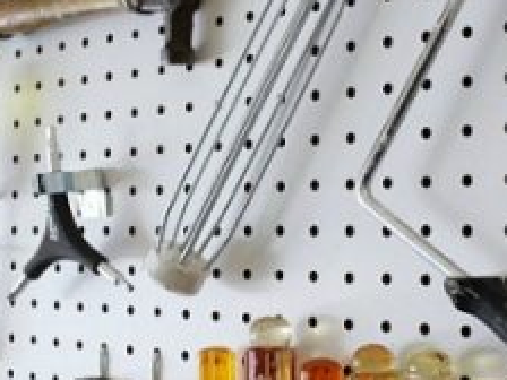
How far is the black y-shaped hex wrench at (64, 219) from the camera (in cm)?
96.0
